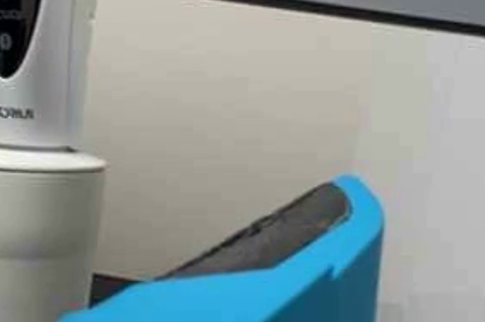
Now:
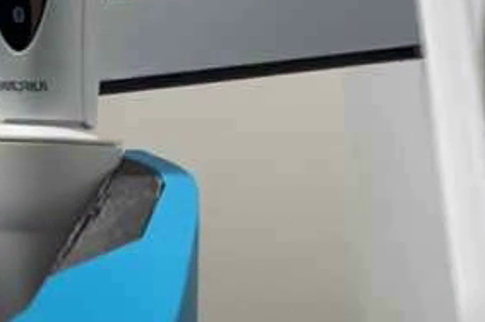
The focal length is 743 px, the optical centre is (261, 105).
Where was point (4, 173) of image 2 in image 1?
moved
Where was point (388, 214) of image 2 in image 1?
[406, 172]
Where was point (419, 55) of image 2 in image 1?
out of view
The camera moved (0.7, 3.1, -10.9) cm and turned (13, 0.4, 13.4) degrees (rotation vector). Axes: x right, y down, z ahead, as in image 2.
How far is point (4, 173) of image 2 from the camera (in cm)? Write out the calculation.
In image 1: it moved, so can't triangulate
Depth by eye ≈ 11.9 cm
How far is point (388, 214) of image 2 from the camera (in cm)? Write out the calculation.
In image 1: (406, 172)
Lens distortion: small
Corrected for the turn = (406, 172) rotated by (-13, -0.4, -13.4) degrees = (439, 309)
Shift in y = 309 - 214 = 95 px
Pixels from centre = 309 - 105 = 204 px
Depth = (focal length × move down - pixels from centre × move ahead) / shift = (743 × 3.1 - 204 × (-10.9)) / 95 = (2303.3 - (-2223.6)) / 95 = 4526.9 / 95 = 47.7 cm
